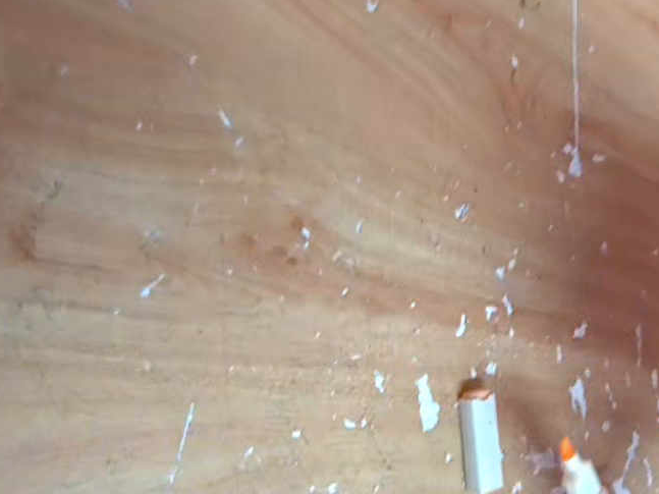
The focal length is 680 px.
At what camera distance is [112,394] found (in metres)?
0.204

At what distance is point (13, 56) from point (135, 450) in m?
0.102

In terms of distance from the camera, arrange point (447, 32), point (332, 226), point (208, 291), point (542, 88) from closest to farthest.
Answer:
point (208, 291)
point (332, 226)
point (447, 32)
point (542, 88)

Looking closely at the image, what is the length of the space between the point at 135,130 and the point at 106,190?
1.8 cm

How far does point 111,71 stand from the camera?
211 mm

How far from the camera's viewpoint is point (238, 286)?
0.739ft

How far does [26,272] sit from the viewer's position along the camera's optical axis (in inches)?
7.70

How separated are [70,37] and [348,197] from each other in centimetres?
9.4

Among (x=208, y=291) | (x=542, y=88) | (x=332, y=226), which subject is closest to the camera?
(x=208, y=291)

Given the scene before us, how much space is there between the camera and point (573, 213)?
0.320 metres

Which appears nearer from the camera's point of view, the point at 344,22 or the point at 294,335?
the point at 294,335

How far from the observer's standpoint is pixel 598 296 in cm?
32.8

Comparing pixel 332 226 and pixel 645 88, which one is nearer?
pixel 332 226

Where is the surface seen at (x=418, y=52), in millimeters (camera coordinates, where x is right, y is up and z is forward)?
(37, 72, 273)

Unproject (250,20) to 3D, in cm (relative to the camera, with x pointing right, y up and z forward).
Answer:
(-2.3, 6.8, 23.4)

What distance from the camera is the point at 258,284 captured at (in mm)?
229

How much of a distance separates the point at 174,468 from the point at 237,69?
0.115m

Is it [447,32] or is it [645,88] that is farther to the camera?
[645,88]

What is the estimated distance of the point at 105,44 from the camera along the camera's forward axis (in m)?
0.211

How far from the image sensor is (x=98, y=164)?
0.678 ft

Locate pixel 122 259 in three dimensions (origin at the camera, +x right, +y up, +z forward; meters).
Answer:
(-0.054, -0.004, 0.208)

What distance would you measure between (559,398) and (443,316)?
0.267ft
